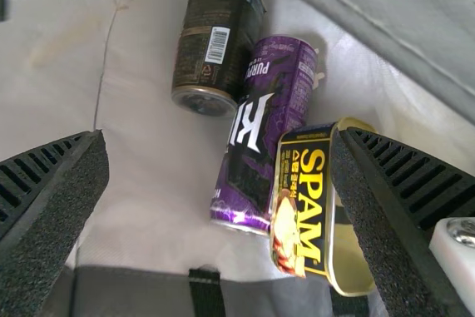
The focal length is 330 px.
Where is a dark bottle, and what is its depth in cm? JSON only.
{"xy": [220, 38], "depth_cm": 27.8}
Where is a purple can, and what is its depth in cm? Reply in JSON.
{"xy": [267, 131], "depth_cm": 23.6}
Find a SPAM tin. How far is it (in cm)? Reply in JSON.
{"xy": [309, 205], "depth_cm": 20.7}
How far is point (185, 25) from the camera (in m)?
0.297
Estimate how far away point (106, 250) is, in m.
0.187
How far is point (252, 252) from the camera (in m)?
0.250
